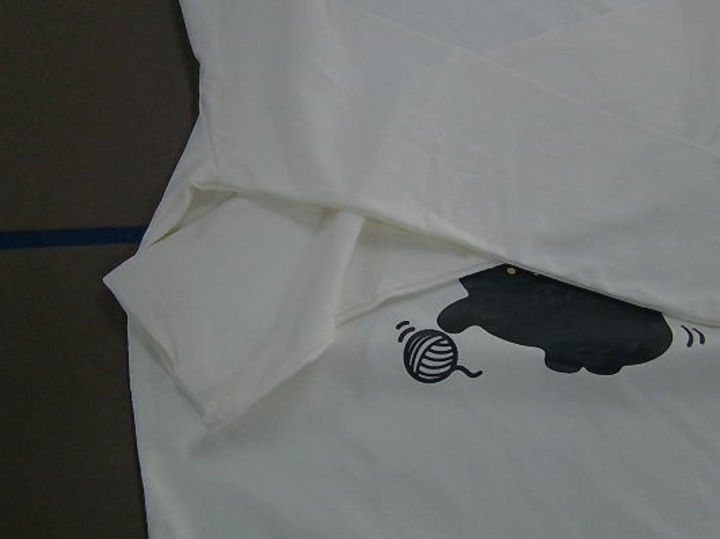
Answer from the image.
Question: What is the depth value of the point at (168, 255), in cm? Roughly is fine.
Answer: About 35 cm.

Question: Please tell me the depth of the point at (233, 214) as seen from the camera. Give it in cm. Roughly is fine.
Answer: About 37 cm.

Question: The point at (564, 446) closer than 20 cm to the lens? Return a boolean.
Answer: False

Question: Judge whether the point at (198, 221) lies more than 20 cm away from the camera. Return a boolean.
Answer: True

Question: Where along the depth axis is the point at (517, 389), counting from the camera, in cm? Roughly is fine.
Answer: About 37 cm.

